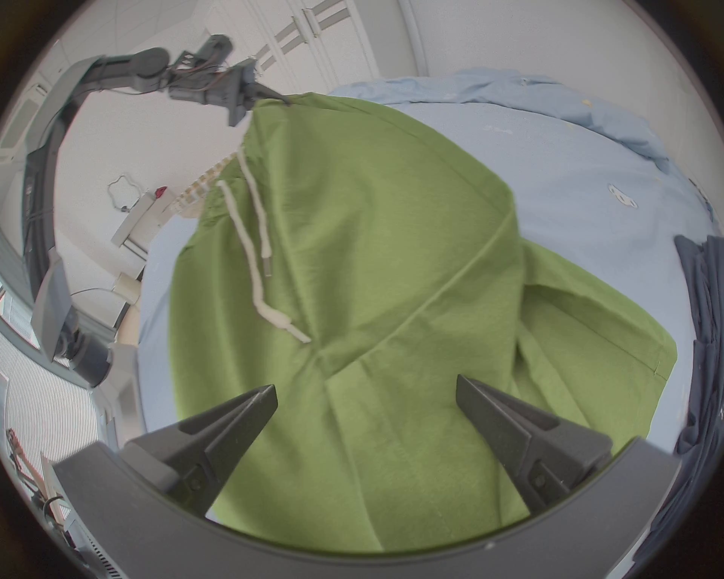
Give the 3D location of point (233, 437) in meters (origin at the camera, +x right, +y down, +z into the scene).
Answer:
(-0.043, 0.050, 0.049)

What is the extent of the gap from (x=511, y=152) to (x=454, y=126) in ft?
0.447

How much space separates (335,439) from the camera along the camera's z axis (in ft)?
0.310

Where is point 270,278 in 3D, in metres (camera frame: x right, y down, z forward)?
(-0.079, -0.011, 0.161)

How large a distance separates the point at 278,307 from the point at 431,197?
13.7 cm

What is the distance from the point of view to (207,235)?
18.5 centimetres

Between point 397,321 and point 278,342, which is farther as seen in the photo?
point 278,342

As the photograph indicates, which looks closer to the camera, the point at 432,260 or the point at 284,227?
the point at 432,260

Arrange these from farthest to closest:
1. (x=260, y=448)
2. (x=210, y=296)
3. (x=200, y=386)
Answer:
(x=210, y=296) > (x=200, y=386) > (x=260, y=448)

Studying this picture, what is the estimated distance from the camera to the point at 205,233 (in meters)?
0.189

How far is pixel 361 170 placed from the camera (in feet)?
0.468

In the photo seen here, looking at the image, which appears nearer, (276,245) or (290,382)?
(290,382)

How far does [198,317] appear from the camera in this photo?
0.501ft

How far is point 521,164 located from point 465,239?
19.1 centimetres

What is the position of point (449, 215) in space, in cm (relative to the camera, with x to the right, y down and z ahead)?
(5.5, -4.7, 11.0)

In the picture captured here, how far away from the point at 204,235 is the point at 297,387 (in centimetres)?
20.7

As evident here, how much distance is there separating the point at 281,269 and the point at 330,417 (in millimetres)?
121

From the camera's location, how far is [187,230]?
0.371 meters

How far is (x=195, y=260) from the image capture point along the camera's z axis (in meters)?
0.184

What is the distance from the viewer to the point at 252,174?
0.699 ft

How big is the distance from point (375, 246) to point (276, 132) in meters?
0.161

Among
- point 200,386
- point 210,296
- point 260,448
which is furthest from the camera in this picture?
point 210,296

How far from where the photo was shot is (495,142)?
8.12 inches
